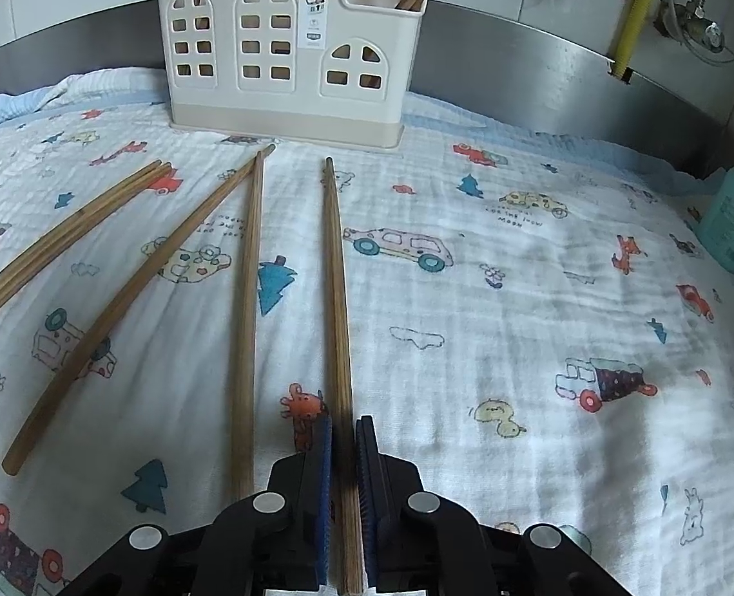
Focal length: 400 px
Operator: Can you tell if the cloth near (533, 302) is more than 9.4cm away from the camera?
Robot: Yes
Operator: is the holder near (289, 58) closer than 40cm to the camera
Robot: Yes
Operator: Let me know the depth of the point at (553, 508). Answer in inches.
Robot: Approx. 4.5in
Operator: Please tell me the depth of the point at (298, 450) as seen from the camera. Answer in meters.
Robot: Approx. 0.120m
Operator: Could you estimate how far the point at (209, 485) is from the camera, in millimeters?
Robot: Approx. 107mm
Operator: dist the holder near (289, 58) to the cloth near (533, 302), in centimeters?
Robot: Approx. 21.5cm
